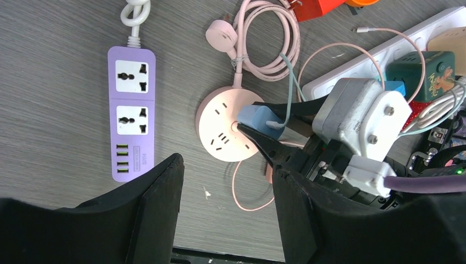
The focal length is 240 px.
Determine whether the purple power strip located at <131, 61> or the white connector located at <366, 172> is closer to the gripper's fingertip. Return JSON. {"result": "white connector"}
